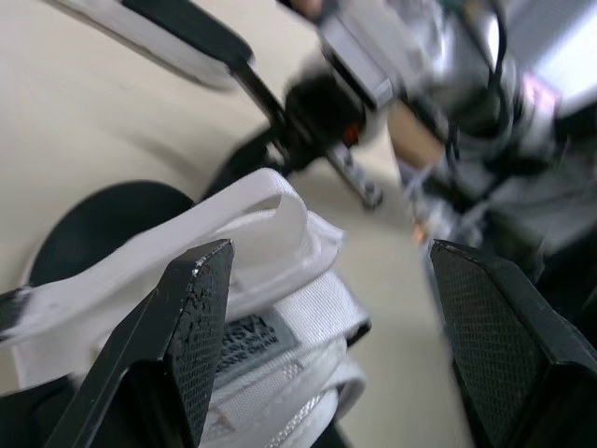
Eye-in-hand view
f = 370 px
Which is nearer to us in this shot, point column 529, row 183 or point column 6, row 264?
Answer:
Point column 6, row 264
Compare point column 317, row 76 with point column 104, row 276: which one is closer to the camera?
Answer:
Point column 104, row 276
Point column 336, row 339 — depth? No need to be exact.
Answer:
Approximately 5 inches
is point column 353, row 114 closer than 5.5 inches to the camera
Return a boolean.
Answer:
False
